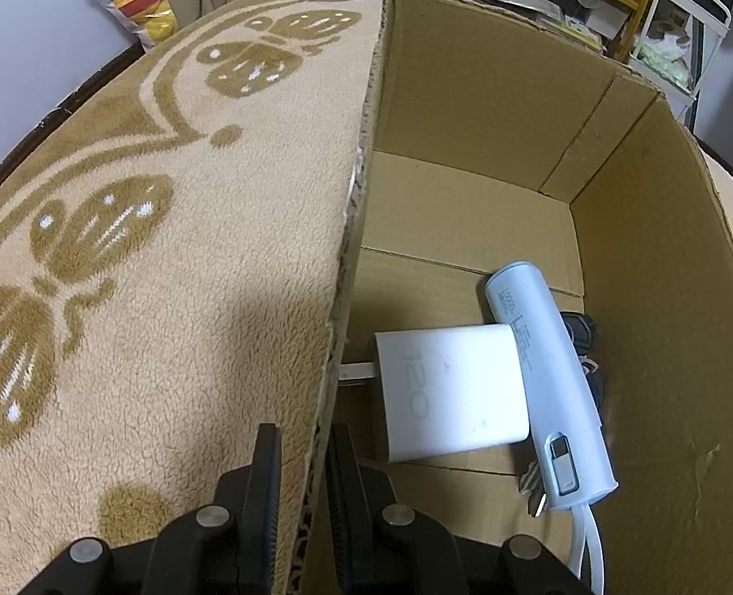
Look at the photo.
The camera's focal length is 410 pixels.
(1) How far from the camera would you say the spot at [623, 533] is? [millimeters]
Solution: 133 millimeters
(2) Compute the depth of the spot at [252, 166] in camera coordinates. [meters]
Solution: 0.239 meters
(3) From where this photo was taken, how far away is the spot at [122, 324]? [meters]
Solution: 0.185 meters
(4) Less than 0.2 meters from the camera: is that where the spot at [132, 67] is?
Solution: No
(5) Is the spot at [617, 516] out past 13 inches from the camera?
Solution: No
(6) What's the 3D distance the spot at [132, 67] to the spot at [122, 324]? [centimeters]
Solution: 29.6 centimeters
